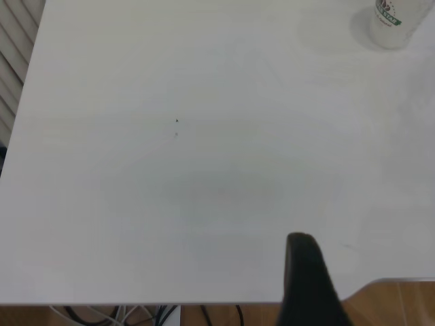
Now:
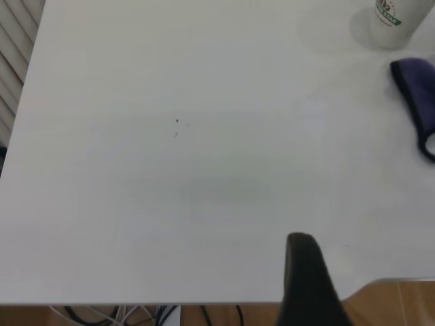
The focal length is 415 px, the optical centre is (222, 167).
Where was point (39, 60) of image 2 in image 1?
[39, 61]
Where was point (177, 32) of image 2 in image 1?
[177, 33]
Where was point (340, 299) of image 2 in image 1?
[340, 299]
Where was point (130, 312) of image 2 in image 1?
[130, 312]
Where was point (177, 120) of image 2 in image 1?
[176, 120]
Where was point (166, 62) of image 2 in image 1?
[166, 63]
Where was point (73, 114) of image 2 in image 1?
[72, 114]
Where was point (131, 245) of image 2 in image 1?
[131, 245]
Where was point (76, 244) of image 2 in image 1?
[76, 245]
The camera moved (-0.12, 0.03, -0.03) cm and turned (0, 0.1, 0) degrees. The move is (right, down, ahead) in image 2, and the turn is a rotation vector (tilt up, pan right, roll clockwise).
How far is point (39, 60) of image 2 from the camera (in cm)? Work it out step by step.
In image 1: (39, 61)
Lens distortion: small
Without the rotation = (39, 61) rotated by (0, -0.1, 0) degrees = (38, 61)
Parallax in x = 38 - 39 = -1 px, too small to triangulate
Depth by eye ≈ 62.8 cm
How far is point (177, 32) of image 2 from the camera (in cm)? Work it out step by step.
In image 1: (177, 33)
Lens distortion: small
Without the rotation = (177, 33) rotated by (0, -0.1, 0) degrees = (176, 33)
Parallax in x = 176 - 177 = -1 px, too small to triangulate
Depth by eye ≈ 63.8 cm
